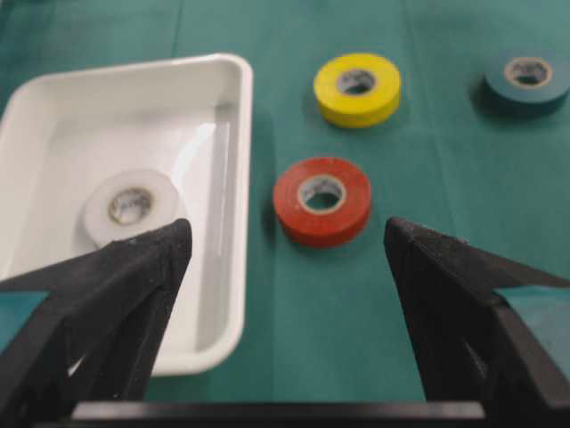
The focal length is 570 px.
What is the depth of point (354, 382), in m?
0.362
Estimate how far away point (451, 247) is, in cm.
12.8
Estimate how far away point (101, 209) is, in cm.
44.9
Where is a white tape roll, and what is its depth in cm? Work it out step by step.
Location: (135, 202)
Edge pixels: (84, 219), (175, 188)
Size in the image = √((175 − 84)² + (219 − 188)²) = 96 px
Physical size ≈ 7.6 cm
Depth = focal length × physical size / size in the image = 570 × 7.6 / 96 = 45.1 cm
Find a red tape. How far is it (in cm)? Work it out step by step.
Location: (331, 226)
Edge pixels: (273, 201), (370, 201)
Size in the image = 370 − 273 = 97 px
Physical size ≈ 7.3 cm
Depth = focal length × physical size / size in the image = 570 × 7.3 / 97 = 42.9 cm
